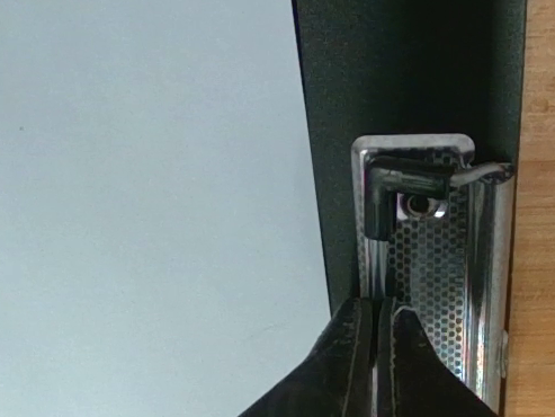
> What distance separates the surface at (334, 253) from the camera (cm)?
Approx. 14.8 centimetres.
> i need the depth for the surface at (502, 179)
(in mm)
Approx. 133 millimetres.
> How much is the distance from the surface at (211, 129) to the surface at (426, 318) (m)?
Approx. 0.057 metres.
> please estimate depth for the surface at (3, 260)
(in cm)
Approx. 16.0 centimetres.
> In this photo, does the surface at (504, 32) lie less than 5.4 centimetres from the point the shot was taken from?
No.
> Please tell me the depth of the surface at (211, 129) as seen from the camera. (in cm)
Approx. 13.8 centimetres.
